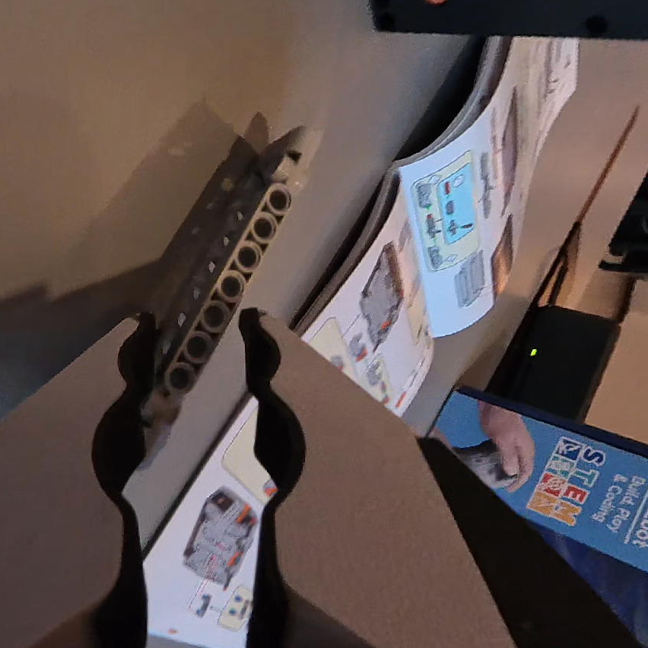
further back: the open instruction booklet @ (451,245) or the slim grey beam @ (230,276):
open instruction booklet
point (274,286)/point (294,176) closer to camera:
point (294,176)
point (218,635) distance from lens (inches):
9.3
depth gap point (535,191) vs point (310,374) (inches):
12.3
